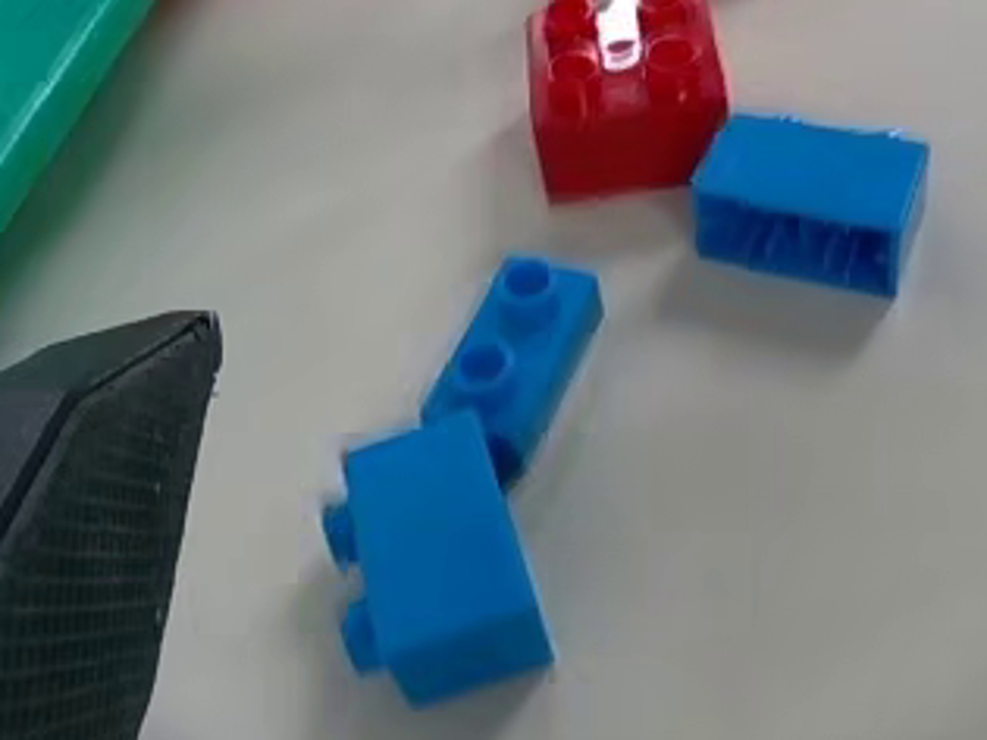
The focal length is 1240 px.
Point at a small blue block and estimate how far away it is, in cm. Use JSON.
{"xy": [518, 359], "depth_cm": 18.2}
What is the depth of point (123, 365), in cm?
8.2
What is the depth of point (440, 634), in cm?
14.9
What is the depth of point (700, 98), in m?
0.20
